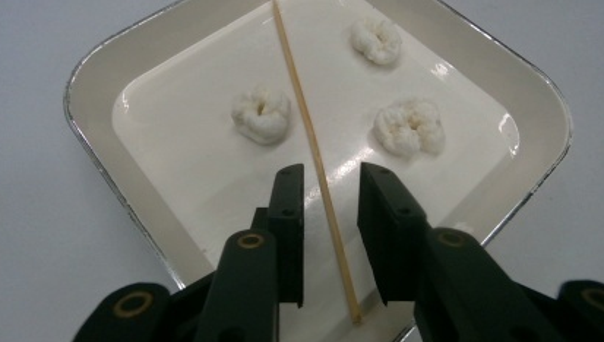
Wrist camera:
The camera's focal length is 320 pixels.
closest to lens, point column 161, row 44 or point column 585, row 274: point column 585, row 274
Euclidean the thin wooden skewer @ column 316, row 154–point column 78, row 312 (cm): 10
the thin wooden skewer @ column 316, row 154 camera range (cm): 13
sensor-to-point column 78, row 208 distance (cm): 12
point column 78, row 312 range from camera (cm): 10
point column 280, row 249/point column 581, row 275 closer to camera: point column 280, row 249
estimated depth of point column 158, row 32 (cm): 14
